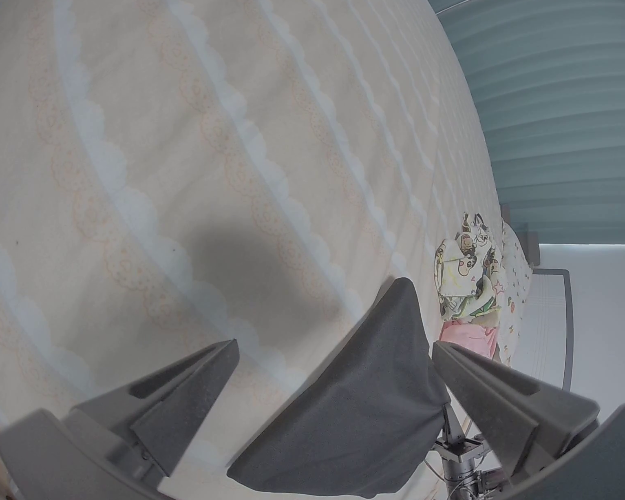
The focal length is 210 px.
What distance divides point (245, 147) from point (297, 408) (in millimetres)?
176

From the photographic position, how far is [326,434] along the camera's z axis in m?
0.139

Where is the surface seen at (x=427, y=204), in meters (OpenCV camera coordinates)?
(0.155, -0.061, 0.259)

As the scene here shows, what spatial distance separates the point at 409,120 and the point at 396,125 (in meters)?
0.047

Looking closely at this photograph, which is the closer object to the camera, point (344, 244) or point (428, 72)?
point (344, 244)

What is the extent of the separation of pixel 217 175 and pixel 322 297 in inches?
4.19

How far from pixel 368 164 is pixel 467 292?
0.841 feet

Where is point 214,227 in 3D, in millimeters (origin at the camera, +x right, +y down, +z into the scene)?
(-53, -12, 109)

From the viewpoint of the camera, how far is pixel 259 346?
124mm

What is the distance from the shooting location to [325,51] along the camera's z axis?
14.8cm

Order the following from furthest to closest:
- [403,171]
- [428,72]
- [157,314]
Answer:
[428,72] > [403,171] > [157,314]

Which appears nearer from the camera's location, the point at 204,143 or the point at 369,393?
the point at 204,143

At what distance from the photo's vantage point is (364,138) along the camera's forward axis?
0.179 metres

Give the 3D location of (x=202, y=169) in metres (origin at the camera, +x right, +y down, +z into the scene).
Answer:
(-0.060, -0.042, 0.103)

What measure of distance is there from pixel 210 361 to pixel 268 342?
0.187 feet

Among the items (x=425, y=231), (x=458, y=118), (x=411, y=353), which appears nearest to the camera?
(x=411, y=353)

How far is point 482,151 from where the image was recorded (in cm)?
63.6

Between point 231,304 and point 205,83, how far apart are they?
130mm

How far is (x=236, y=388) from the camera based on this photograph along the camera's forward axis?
0.372 feet

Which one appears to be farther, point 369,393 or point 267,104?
point 369,393

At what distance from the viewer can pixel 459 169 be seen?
0.374 meters

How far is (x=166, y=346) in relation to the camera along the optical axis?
0.302 feet

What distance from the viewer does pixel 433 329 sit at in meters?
0.286
